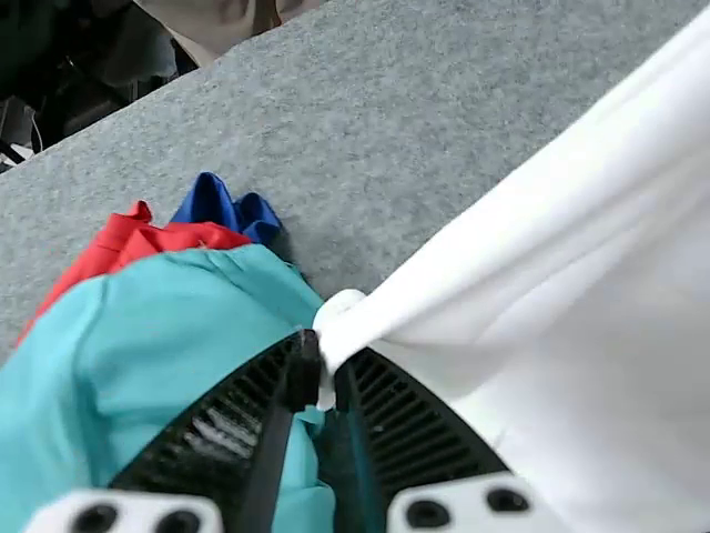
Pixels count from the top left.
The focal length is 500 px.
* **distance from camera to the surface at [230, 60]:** 42.1 cm
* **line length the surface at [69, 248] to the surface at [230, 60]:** 20.9 cm
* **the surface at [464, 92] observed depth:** 29.2 cm
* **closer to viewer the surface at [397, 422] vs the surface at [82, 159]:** the surface at [397, 422]
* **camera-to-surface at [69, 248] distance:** 43.2 cm
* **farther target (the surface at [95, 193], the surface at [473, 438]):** the surface at [95, 193]
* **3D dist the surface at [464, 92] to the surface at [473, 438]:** 24.3 cm
